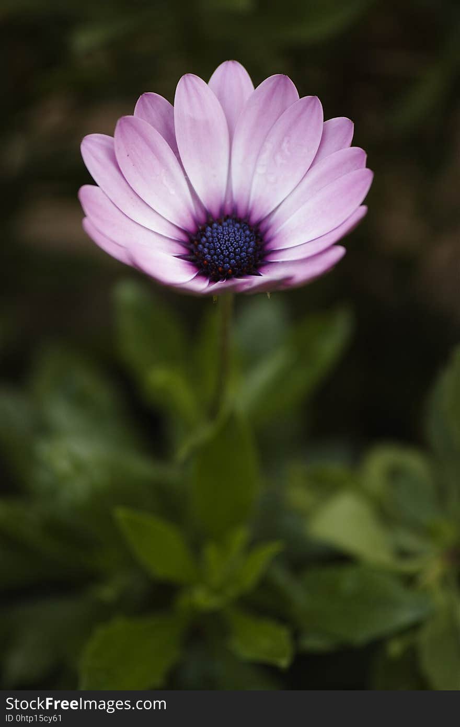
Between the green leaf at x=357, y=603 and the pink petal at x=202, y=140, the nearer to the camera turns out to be the pink petal.
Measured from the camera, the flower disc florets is 20.9 centimetres away.
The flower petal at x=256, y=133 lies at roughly 20.2 centimetres from the camera.
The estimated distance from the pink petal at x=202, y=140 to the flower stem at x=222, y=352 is 5.1 centimetres.
